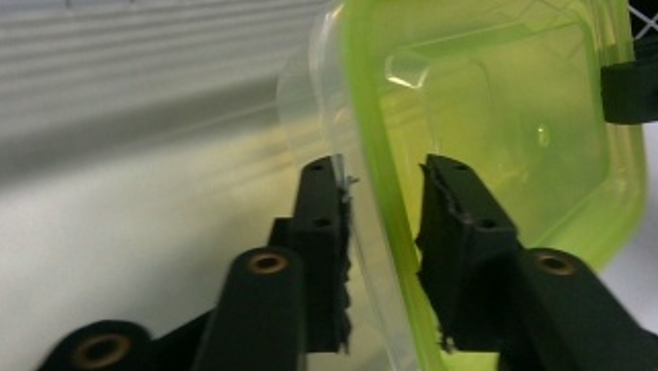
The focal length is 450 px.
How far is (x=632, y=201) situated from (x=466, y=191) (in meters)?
0.17

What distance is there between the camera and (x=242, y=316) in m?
0.06

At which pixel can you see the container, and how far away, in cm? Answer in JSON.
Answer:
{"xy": [490, 89], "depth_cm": 16.5}

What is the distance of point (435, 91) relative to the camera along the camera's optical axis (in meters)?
0.14

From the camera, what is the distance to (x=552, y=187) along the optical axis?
0.619 feet

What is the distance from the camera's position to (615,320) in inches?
2.33

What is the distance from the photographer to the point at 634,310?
0.20 m

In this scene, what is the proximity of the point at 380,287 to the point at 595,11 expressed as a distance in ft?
0.51

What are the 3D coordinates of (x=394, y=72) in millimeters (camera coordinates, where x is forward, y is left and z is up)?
(129, -19, 33)

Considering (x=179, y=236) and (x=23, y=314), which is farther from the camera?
(x=179, y=236)

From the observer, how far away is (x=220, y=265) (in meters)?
0.14

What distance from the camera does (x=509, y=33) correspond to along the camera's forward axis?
164mm

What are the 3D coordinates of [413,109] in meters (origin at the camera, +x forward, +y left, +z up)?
(0.137, -0.026, 0.023)

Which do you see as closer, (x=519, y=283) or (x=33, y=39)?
(x=519, y=283)

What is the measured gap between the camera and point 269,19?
22.6 centimetres

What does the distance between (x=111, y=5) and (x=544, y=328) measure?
0.21 m

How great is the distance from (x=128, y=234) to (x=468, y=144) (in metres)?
0.12

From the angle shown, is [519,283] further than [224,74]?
No
